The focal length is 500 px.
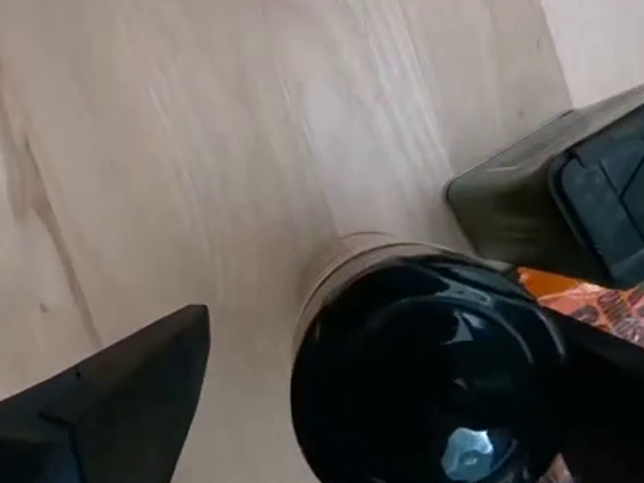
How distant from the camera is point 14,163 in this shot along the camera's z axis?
177mm

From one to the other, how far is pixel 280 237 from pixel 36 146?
0.306 feet

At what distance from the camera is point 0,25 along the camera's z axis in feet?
0.572

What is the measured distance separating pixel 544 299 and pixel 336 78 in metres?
0.104

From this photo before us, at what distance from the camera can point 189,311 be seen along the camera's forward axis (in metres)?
0.099

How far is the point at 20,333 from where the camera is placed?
18.1 cm

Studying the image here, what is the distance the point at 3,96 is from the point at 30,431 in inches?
6.40

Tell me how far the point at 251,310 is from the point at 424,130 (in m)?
0.089

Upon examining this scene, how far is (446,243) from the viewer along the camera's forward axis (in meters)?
0.179

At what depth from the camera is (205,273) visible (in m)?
0.180

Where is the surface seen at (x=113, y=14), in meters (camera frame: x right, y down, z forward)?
(-0.073, -0.080, 0.174)

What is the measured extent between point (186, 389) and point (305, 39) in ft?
0.428

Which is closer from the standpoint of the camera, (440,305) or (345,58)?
(440,305)

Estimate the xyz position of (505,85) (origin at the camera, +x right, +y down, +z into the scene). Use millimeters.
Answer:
(65, -55, 176)

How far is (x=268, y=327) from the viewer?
0.594 feet

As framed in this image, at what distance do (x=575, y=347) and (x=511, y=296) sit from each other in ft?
0.063

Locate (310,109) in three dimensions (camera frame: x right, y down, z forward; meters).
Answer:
(-0.004, -0.047, 0.177)

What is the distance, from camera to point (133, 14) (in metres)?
0.174

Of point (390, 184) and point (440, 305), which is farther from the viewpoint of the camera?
point (390, 184)

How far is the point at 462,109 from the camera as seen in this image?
0.177 m

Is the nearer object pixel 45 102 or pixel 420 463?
pixel 420 463
